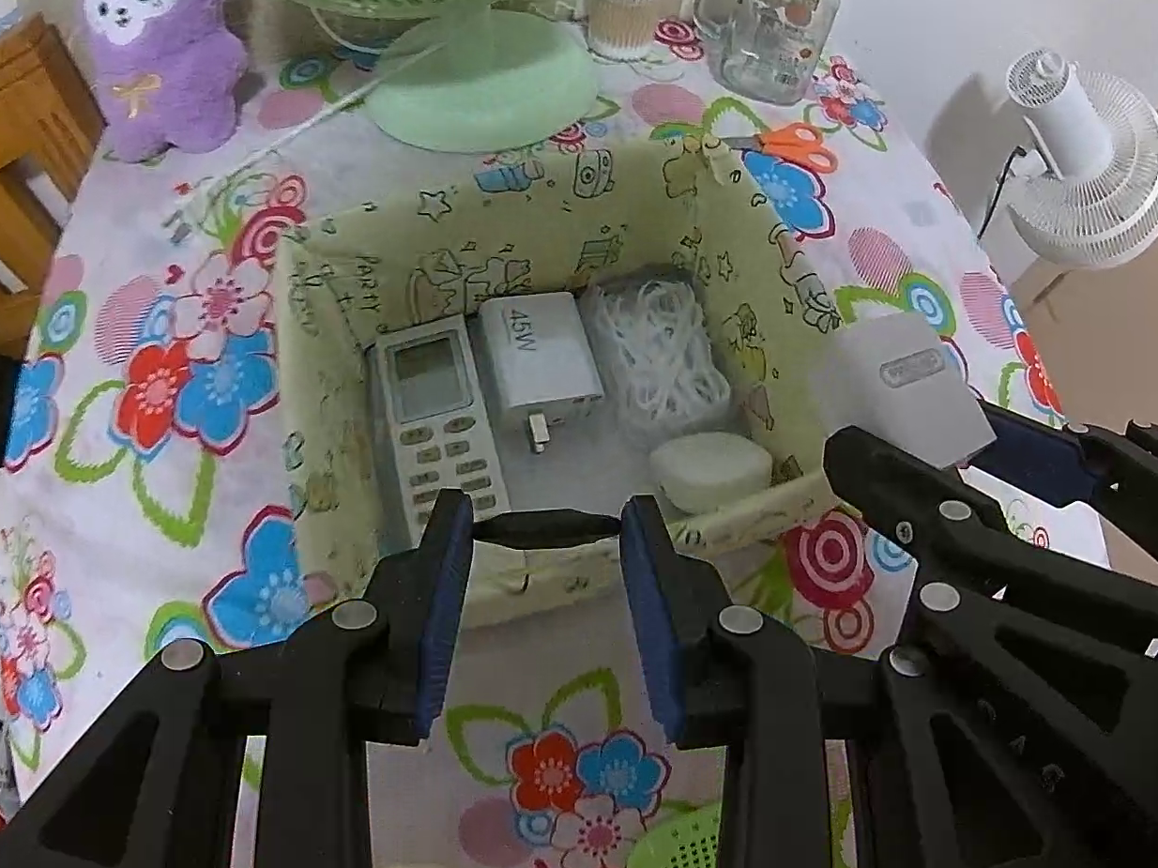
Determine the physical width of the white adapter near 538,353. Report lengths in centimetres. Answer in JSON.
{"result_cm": 4.7}
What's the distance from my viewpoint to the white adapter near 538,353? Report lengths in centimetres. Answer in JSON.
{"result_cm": 25.7}
